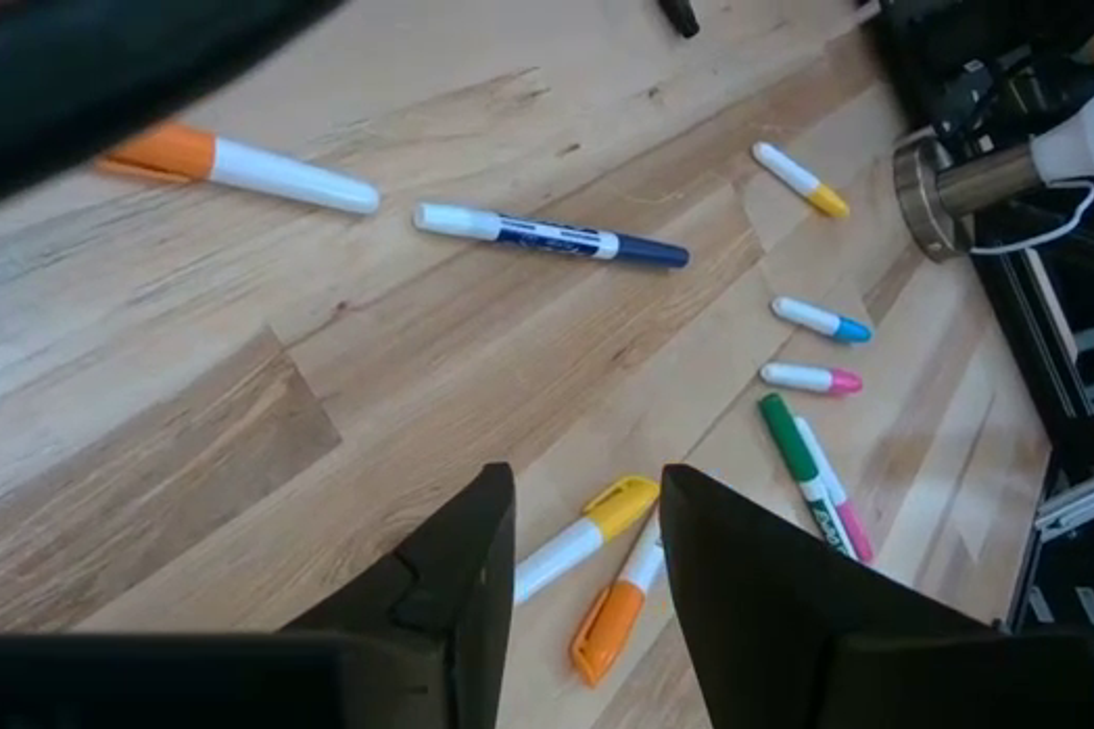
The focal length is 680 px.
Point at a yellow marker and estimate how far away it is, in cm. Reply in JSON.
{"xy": [771, 157], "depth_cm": 38.6}
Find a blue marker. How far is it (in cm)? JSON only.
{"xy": [452, 220], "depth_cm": 23.9}
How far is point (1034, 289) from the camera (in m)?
0.611
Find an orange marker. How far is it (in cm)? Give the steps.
Location: (178, 153)
Edges: (122, 144), (367, 185)
Size in the image = sqrt((367 - 122)^2 + (185 - 144)^2) = 248 px
True size ≈ 6.8 cm
Distance = focal length * true size / size in the image = 680 * 6.8 / 248 = 18.6 cm
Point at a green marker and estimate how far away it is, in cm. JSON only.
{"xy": [775, 414], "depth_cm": 33.4}
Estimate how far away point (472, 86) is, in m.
0.265
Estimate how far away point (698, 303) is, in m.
0.325
